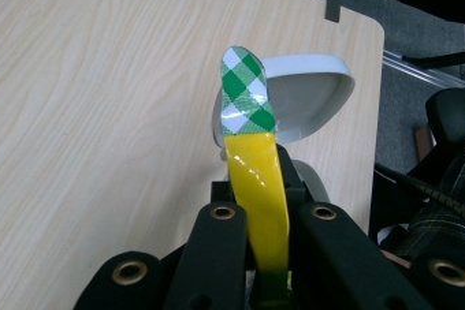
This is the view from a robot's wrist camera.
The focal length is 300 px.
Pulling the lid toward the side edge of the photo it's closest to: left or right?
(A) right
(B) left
A
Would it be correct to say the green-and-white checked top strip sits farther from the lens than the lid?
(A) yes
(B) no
B
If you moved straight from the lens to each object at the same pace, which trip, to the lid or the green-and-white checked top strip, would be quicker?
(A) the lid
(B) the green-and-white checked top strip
B
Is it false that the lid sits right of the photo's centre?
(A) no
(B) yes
A
